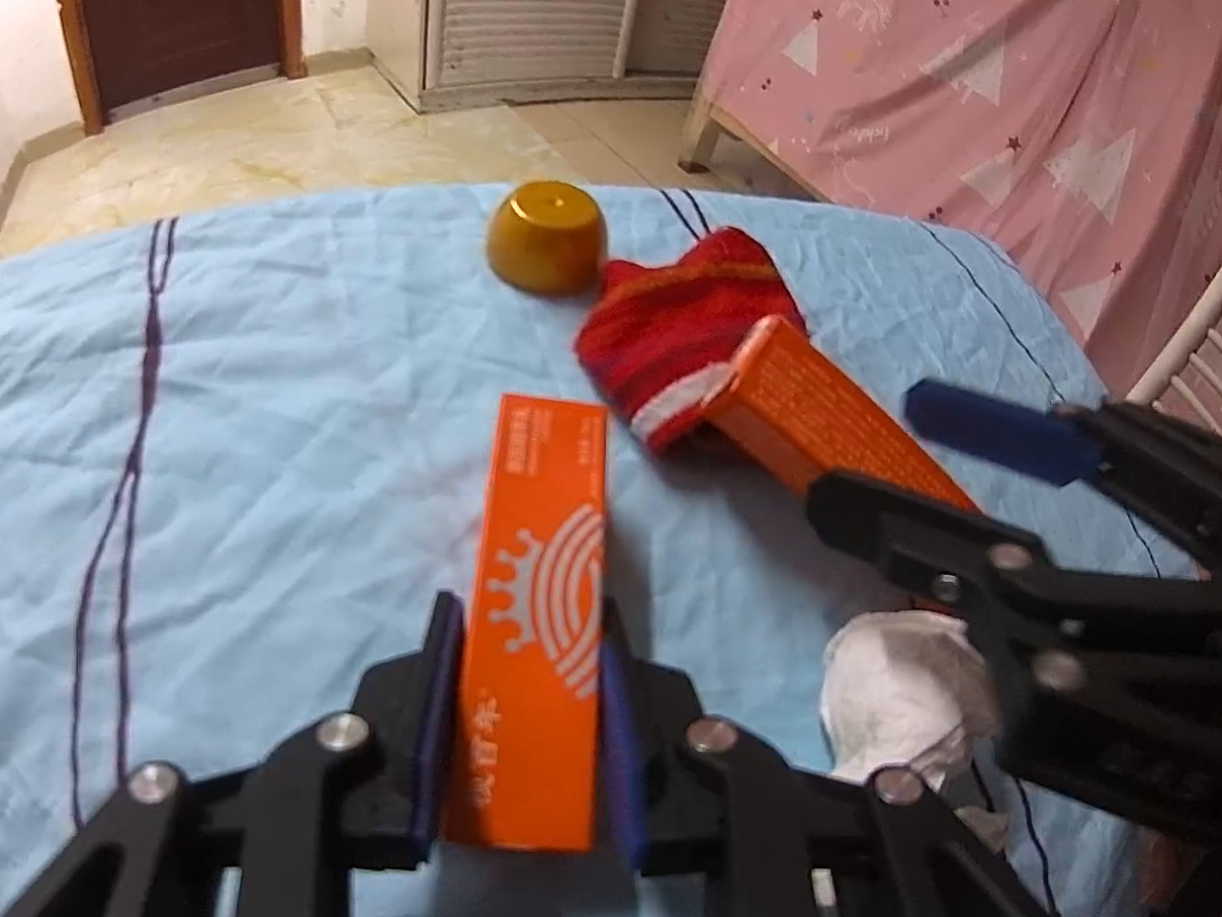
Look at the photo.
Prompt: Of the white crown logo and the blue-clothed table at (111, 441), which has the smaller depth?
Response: white crown logo

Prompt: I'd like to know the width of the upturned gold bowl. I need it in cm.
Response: 4

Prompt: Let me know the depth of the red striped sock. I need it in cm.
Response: 16

